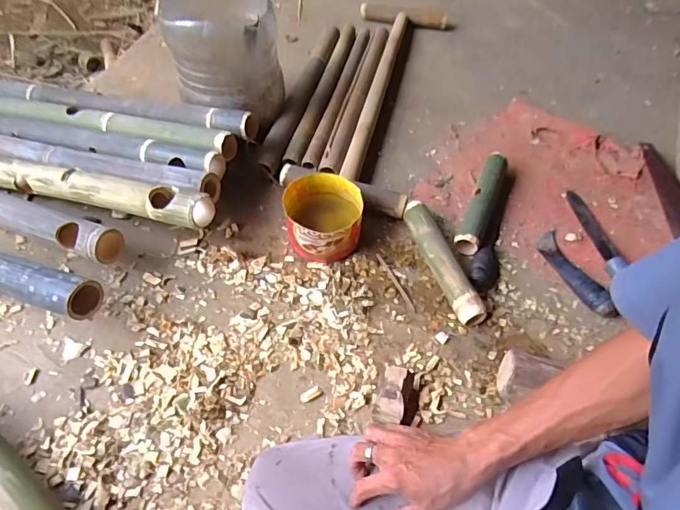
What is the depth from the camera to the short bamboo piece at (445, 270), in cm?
87.9
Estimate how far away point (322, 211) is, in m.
0.868
